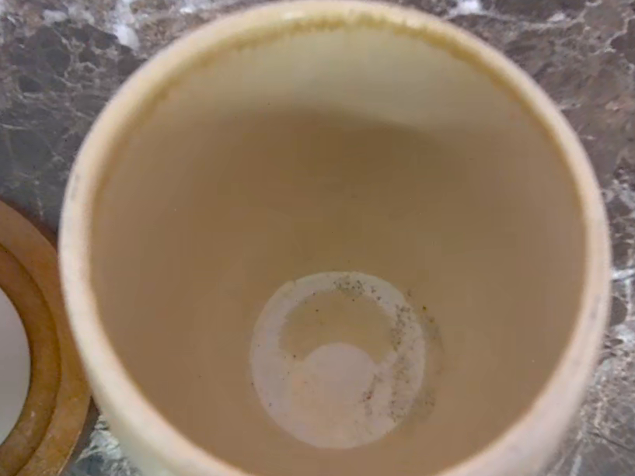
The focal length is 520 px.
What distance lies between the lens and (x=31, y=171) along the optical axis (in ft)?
0.598

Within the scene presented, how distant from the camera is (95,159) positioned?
0.278 ft

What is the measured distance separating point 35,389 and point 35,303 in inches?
1.01

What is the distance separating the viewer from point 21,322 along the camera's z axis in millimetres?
167

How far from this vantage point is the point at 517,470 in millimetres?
69

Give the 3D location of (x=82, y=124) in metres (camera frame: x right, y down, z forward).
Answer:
(-0.078, -0.034, 0.184)

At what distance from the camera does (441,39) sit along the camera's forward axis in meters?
0.094

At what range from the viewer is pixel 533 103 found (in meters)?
0.088

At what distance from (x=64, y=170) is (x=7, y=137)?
0.069ft

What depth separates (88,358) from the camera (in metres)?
0.073

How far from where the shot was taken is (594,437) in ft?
0.582

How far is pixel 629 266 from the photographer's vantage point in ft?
0.601

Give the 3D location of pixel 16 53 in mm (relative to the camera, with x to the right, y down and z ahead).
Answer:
(-99, -56, 186)

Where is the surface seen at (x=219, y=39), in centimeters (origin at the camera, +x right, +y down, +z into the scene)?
(-1.6, -3.1, 9.4)

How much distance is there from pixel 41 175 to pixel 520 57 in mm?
168

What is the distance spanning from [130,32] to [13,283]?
0.087 metres

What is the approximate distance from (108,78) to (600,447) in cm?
20.9
